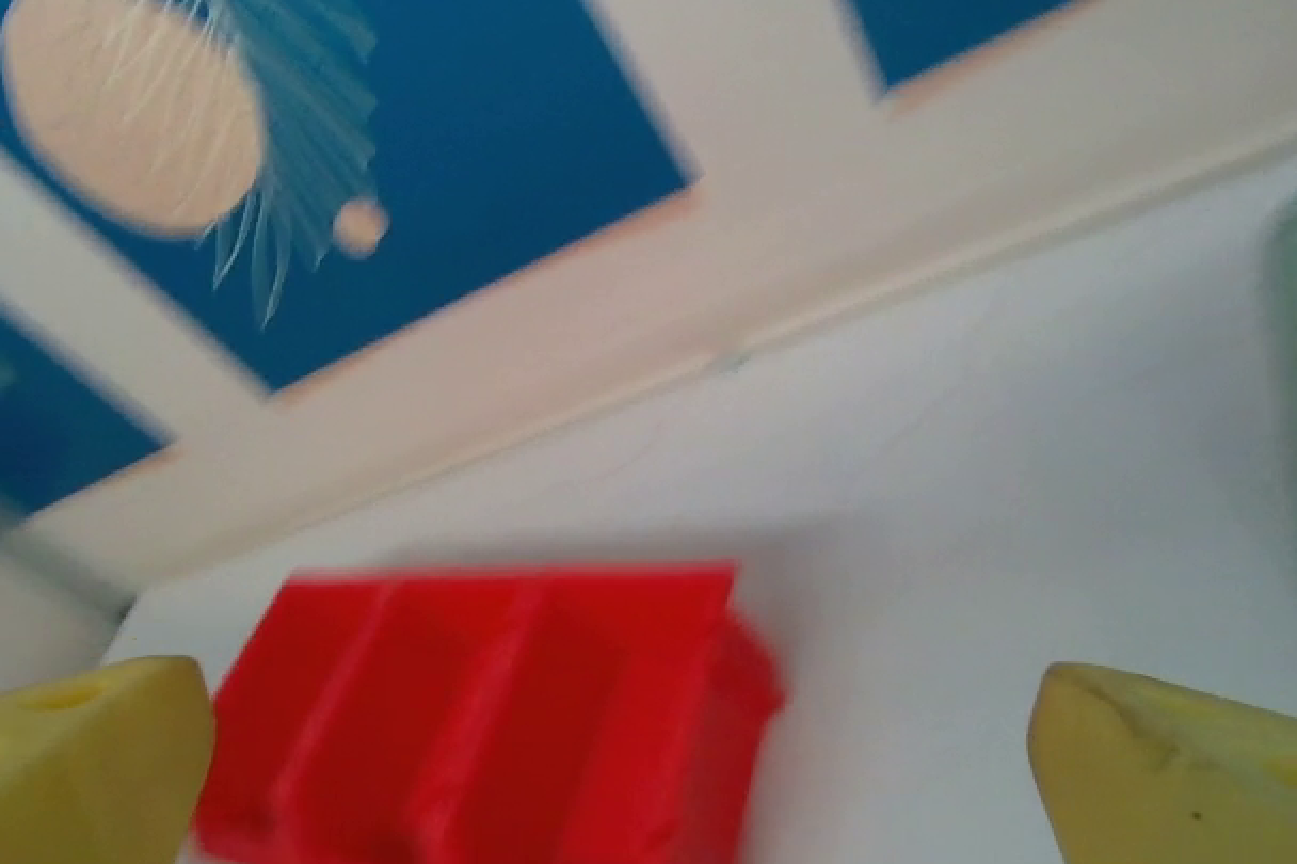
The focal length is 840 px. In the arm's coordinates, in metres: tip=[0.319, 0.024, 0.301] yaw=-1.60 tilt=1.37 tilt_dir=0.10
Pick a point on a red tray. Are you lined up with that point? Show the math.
Red tray: at (513, 741)
Where the gripper would land if it went straight down: below the picture
Error right in the picture ≈ -0.206 m
Error up in the picture ≈ 0.153 m
Picture right, in the arm's axes = (cos(yaw), sin(yaw)) = (cos(-1.60), sin(-1.60)) = (-0.029, -1.000)
Picture up, in the arm's axes = (-sin(yaw), cos(yaw)) = (1.000, -0.029)
Move = error right * picture right + error up * picture up = -0.206 * (-0.029, -1.000) + 0.153 * (1.000, -0.029) = (0.159, 0.202) m
Goal = tip + move = (0.319, 0.024) + (0.159, 0.202) = (0.478, 0.226) m
Distance to move = sqrt(0.159^2 + 0.202^2) = 0.257 m
Lined up (within 0.02 m)? 0.257 >= 0.02, so no
